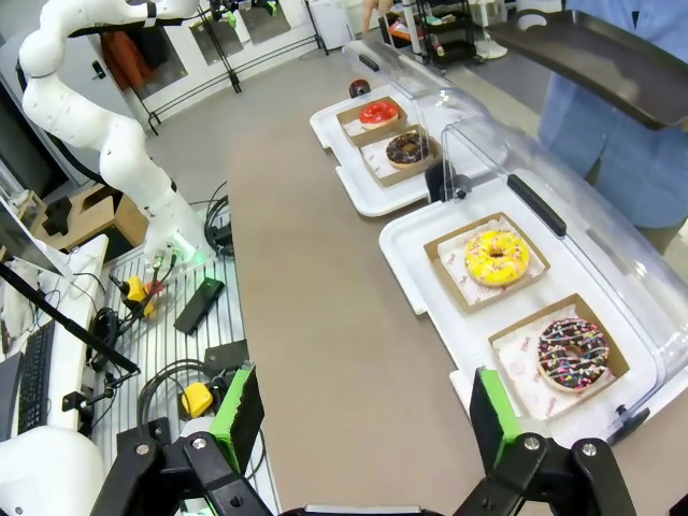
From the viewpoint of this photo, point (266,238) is 742 mm away.
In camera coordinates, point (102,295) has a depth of 1020 mm.
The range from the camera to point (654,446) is 325 mm.
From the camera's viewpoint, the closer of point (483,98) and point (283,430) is point (283,430).
